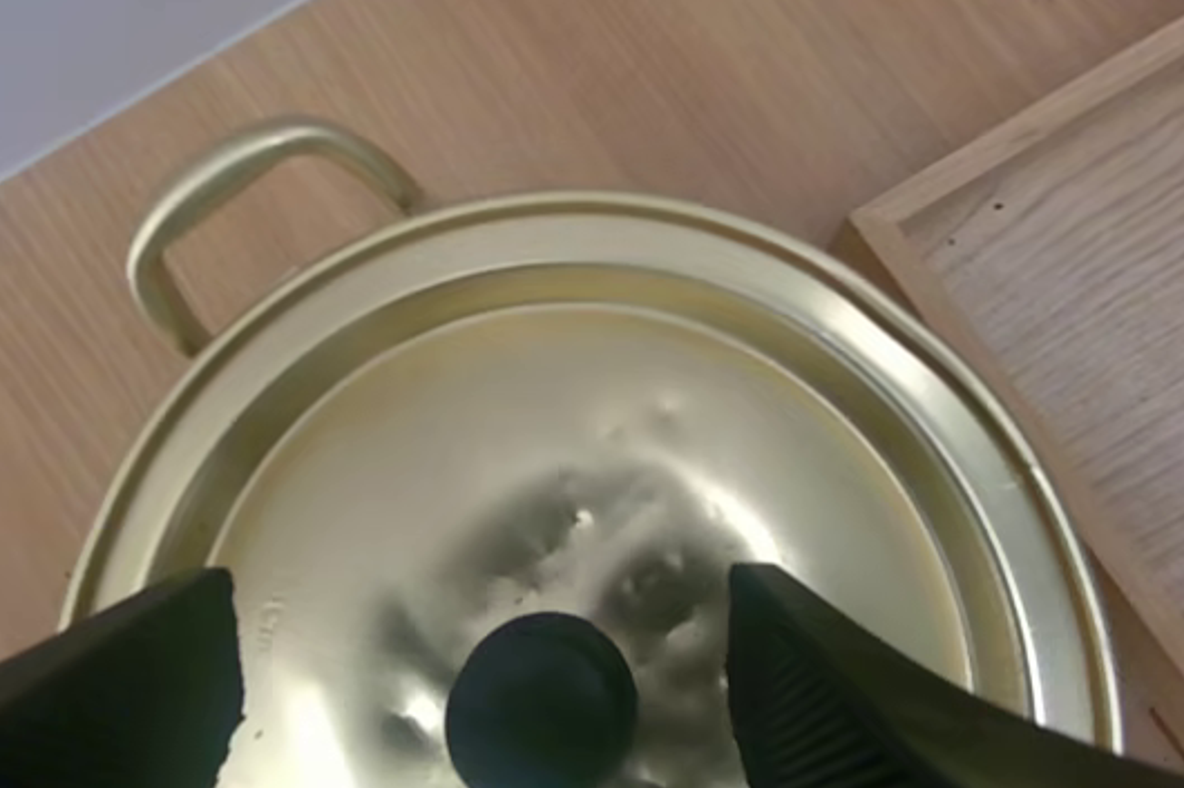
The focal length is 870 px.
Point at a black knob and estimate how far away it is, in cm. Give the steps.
Pixel: (539, 713)
Opposite edges: (468, 786), (611, 643)
Size in the image = √((611 - 468)² + (786 - 643)²) = 202 px
Real size ≈ 2.8 cm
Depth = focal length × real size / size in the image = 870 × 2.8 / 202 = 12.1 cm
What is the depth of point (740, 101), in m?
0.24
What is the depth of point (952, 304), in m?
0.21
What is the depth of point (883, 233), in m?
0.20
